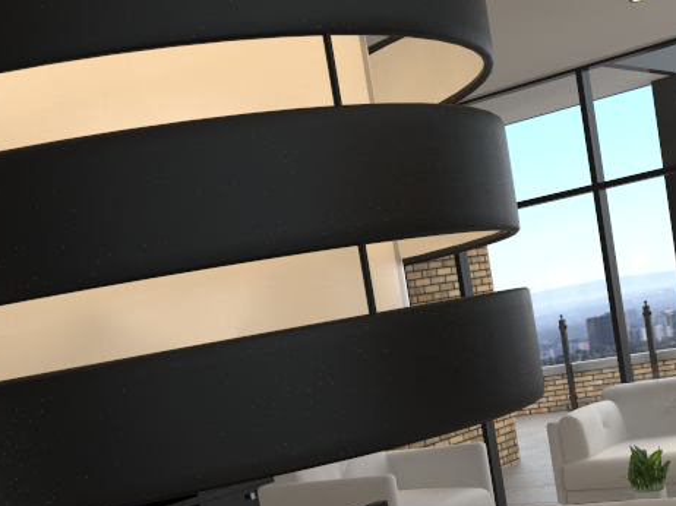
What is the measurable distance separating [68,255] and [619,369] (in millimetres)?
7749

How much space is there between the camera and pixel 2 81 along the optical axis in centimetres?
64

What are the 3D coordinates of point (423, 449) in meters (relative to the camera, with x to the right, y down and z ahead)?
(0.48, 1.07, 7.10)

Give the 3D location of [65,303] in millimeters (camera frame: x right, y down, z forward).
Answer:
(-134, 24, 634)

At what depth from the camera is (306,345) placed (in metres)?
0.60

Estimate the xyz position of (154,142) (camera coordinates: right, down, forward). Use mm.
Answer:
(-81, -48, 578)

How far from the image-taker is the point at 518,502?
8528 millimetres

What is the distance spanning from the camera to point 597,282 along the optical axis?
26.8 ft

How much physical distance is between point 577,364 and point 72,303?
25.7ft

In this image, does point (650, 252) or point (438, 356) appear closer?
point (438, 356)

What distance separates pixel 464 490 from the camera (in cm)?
677

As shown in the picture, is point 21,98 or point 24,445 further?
point 21,98

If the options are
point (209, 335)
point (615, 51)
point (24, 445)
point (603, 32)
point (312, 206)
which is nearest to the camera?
point (24, 445)

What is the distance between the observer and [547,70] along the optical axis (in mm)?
8077

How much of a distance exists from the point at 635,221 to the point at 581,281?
484 mm

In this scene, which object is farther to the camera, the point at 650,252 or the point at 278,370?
the point at 650,252

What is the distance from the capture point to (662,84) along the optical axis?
7938 mm

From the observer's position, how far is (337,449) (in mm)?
597

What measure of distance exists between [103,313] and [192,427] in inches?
3.8

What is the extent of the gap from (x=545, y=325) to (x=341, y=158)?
7.88 metres

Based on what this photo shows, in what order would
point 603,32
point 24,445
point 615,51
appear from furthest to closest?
point 615,51 > point 603,32 > point 24,445

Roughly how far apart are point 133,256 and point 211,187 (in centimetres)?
5

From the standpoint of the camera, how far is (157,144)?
1.90ft
